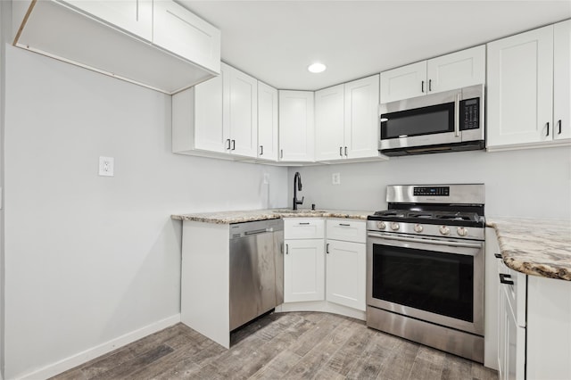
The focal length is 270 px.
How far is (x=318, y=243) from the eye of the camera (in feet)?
8.39

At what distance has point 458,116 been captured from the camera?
2.12 meters

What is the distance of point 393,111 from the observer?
243 centimetres

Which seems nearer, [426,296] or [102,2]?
[102,2]

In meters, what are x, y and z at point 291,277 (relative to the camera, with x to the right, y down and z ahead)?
(0.05, 0.82, 2.52)

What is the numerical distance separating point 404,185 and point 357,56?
1.27 m

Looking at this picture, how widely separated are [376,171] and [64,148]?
264 centimetres

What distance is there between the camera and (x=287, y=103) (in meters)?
2.96

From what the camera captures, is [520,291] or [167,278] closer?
[520,291]

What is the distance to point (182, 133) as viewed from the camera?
7.27 ft

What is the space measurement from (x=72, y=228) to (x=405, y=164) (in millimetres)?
2792

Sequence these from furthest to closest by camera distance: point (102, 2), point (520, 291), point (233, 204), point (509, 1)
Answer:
point (233, 204)
point (509, 1)
point (102, 2)
point (520, 291)

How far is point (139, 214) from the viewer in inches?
82.4

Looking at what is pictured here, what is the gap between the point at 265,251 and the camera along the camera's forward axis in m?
2.30

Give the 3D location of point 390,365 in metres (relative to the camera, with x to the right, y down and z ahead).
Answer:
(0.69, 1.15, 1.78)

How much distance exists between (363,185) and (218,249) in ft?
5.63

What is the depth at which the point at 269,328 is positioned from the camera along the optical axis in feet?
7.37

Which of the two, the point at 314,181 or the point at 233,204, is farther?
the point at 314,181

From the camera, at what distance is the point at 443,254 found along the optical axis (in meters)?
1.93

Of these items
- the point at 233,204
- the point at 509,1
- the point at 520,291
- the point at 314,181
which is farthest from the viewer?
the point at 314,181

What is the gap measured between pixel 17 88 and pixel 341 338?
2669 mm

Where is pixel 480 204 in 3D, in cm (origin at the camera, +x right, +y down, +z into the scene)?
(164, 12, 228)

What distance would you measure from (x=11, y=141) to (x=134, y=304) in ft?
4.34
